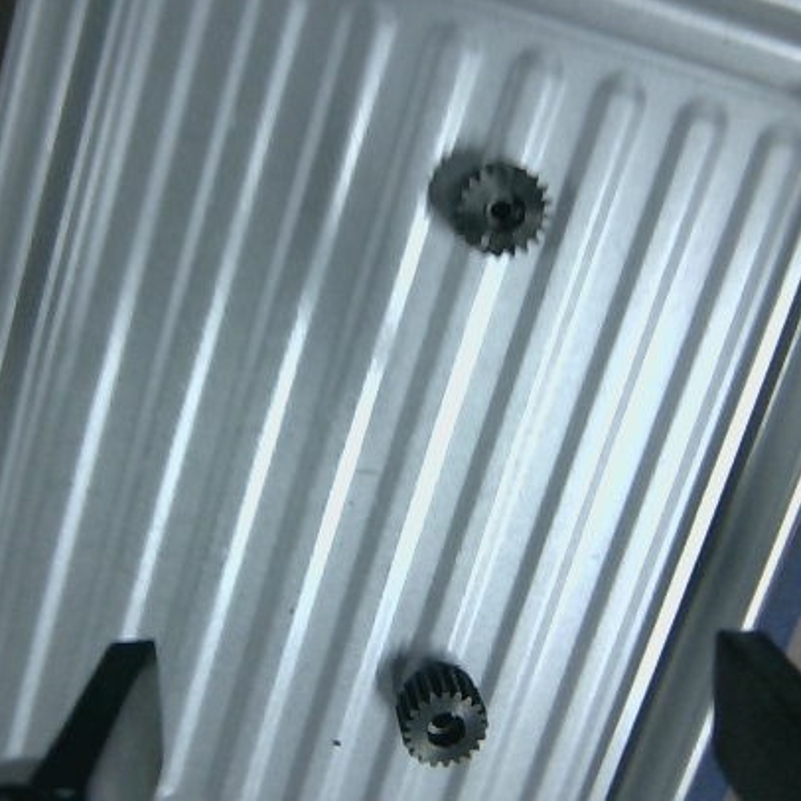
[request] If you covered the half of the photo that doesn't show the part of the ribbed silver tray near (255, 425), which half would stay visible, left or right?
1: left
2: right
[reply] 1: left
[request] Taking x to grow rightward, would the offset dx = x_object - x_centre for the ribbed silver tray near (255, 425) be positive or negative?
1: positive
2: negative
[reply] 2: negative
